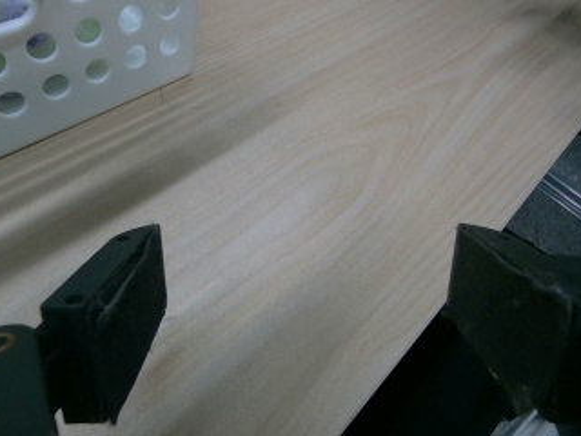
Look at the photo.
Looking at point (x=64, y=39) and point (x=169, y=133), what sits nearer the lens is point (x=64, y=39).
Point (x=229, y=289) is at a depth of 0.128 meters.
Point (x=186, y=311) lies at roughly 0.121 meters from the camera.
